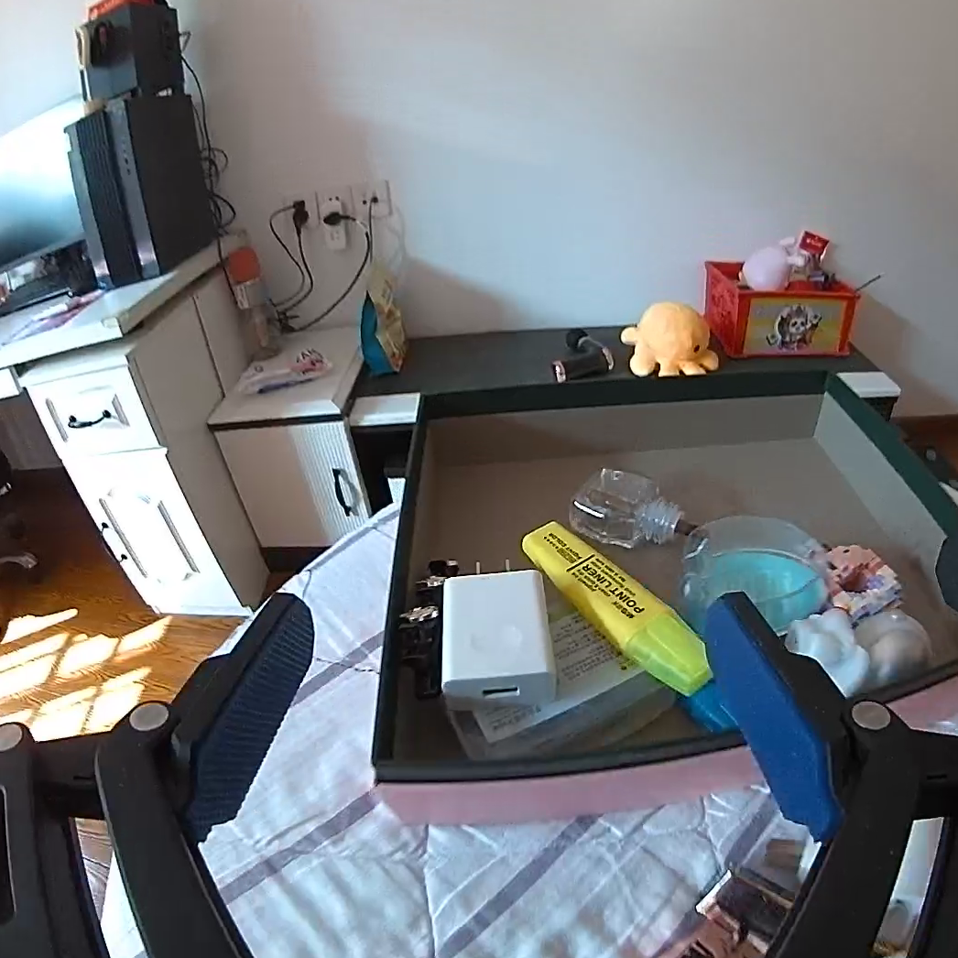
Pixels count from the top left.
Measured from the camera, the white charger is 19 centimeters away.
The depth at the desk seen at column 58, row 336 is 74 centimeters.
Of the pair the shallow box and the yellow highlighter, the one farther out is the yellow highlighter.
